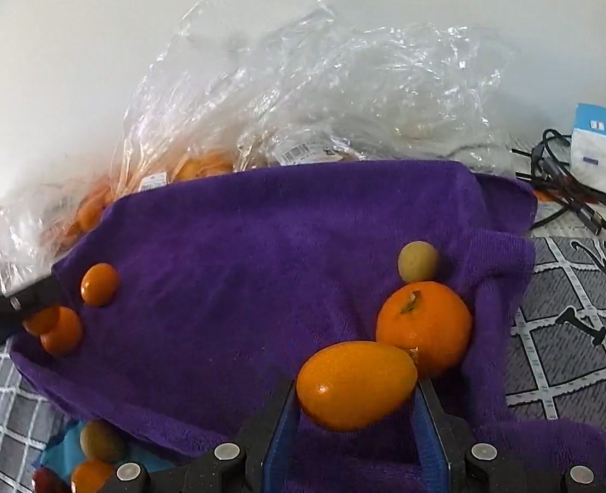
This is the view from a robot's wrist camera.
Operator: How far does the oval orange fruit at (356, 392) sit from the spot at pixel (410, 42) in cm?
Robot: 28.0 cm.
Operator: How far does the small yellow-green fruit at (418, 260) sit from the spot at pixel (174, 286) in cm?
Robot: 17.0 cm.
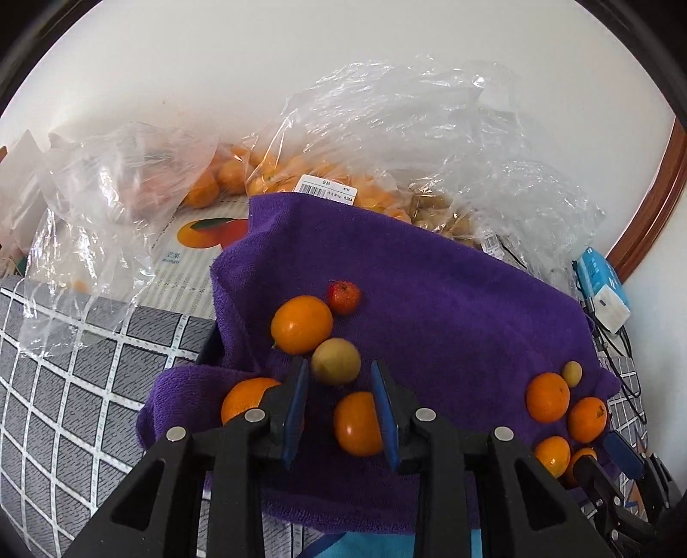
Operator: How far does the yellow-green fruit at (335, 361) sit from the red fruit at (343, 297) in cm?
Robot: 5.0 cm.
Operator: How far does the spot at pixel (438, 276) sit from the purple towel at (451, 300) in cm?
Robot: 2.4 cm.
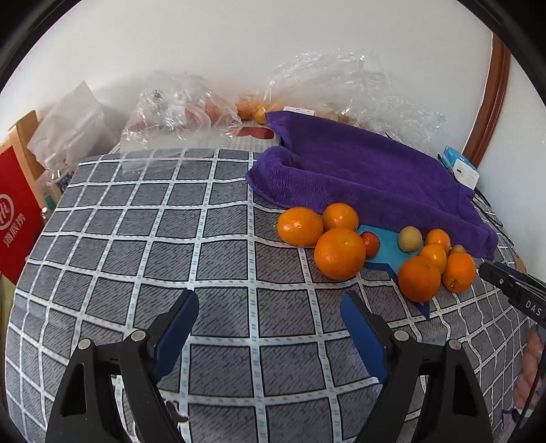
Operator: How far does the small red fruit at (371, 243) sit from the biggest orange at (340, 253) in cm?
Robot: 4.2 cm.
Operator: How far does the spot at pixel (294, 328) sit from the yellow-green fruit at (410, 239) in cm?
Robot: 14.0 cm.
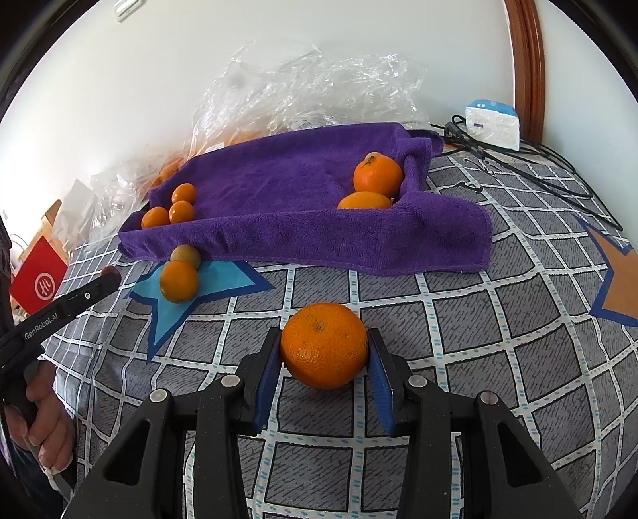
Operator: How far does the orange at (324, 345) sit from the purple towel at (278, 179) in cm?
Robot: 22.7 cm.
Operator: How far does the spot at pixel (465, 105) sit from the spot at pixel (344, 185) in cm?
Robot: 39.2 cm.
